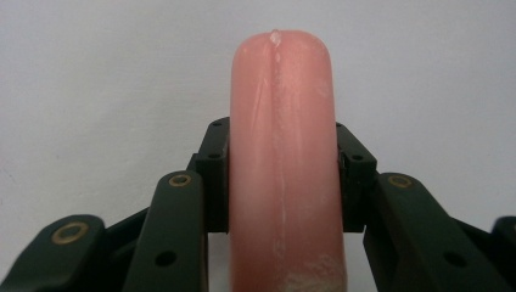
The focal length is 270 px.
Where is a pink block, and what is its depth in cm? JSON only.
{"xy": [285, 211], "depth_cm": 7.1}
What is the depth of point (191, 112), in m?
0.12
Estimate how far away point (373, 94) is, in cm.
13.1
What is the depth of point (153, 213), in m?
0.06
